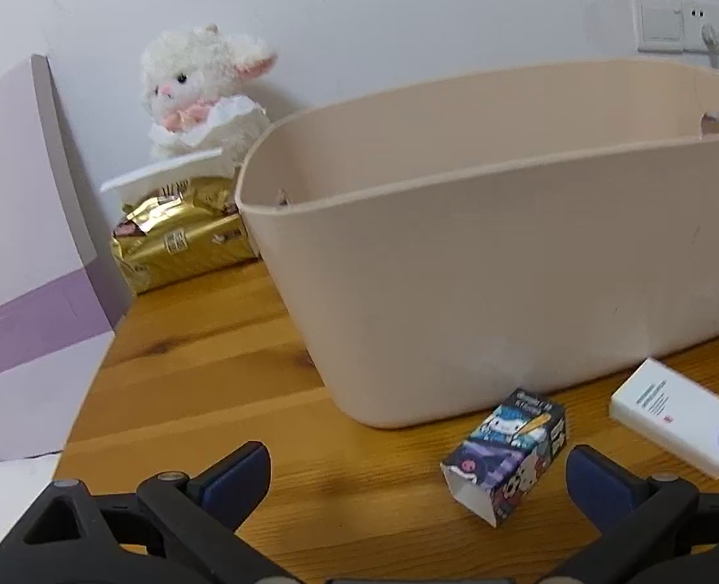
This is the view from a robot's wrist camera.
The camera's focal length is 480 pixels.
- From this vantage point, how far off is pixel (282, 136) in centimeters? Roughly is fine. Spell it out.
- Thirty centimetres.
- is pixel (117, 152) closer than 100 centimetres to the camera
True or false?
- True.
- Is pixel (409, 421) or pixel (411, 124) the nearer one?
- Pixel (409, 421).
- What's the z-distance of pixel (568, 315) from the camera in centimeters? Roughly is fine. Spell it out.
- Seventeen centimetres.
